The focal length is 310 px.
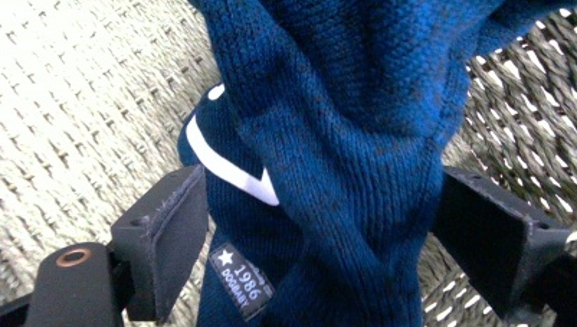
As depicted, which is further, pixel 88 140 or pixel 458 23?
pixel 88 140

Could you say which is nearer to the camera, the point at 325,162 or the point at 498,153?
the point at 325,162

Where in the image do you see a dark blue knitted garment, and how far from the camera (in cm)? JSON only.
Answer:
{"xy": [347, 136], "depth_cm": 7.6}

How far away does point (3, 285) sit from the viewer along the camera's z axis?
0.17 m

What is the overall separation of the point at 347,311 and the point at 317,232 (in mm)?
23

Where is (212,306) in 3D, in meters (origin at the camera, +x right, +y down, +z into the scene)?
(-0.039, 0.074, 0.161)

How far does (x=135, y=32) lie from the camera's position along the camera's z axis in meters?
0.18

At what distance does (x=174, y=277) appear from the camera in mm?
76

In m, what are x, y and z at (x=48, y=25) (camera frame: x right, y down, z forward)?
(-0.139, -0.080, 0.180)

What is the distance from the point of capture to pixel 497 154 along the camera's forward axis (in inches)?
6.46

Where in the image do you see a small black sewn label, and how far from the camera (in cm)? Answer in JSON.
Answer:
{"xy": [242, 281], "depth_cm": 15.7}

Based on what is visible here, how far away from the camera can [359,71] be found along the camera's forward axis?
70 millimetres

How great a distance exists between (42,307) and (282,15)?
2.83 inches

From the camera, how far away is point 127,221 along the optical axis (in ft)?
0.21

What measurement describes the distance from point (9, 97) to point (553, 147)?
277mm

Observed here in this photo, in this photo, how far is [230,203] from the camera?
11.6cm

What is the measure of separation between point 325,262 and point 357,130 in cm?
3.5

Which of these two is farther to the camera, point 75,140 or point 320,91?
point 75,140

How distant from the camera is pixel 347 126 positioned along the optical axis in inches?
3.00
